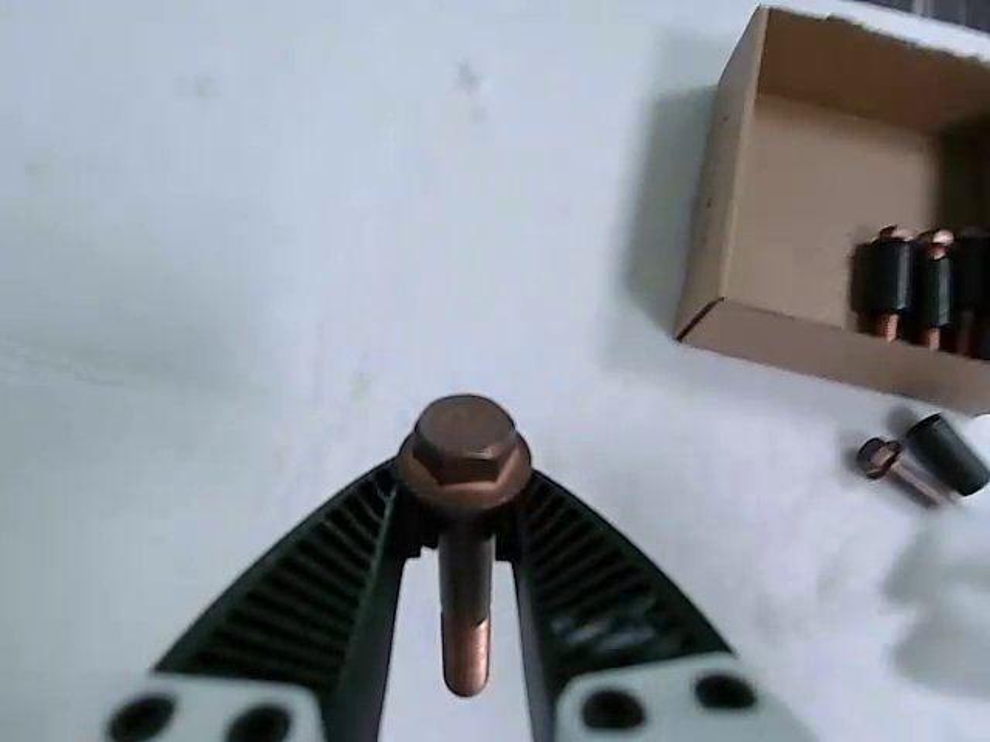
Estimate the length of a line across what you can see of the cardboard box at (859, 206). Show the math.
Actual size ≈ 16.3 cm
Edge pixels: (830, 378), (889, 37)
Size in pixels = √((889 − 830)² + (378 − 37)²) = 346 px
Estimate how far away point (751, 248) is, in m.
0.347
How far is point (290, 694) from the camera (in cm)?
7.6
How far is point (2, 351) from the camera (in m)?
0.309
